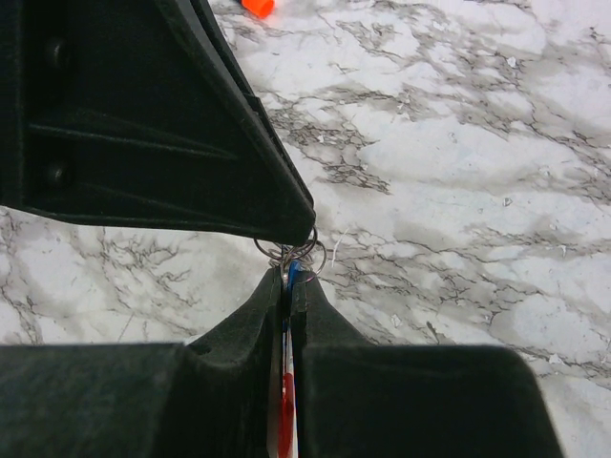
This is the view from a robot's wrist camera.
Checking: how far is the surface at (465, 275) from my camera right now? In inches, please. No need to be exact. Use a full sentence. The surface at (465, 275) lies at roughly 13 inches from the camera.
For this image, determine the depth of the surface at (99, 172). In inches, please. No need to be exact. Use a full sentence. The depth of the surface at (99, 172) is 4 inches.
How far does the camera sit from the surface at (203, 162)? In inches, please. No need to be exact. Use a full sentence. The range from the camera to the surface at (203, 162) is 4 inches.
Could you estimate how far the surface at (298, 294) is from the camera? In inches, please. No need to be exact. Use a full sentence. The z-distance from the camera to the surface at (298, 294) is 4 inches.
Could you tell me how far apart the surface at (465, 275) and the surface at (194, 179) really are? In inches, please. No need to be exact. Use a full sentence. Measured point to point, the surface at (465, 275) and the surface at (194, 179) are 11 inches apart.
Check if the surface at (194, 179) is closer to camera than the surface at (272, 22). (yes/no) yes
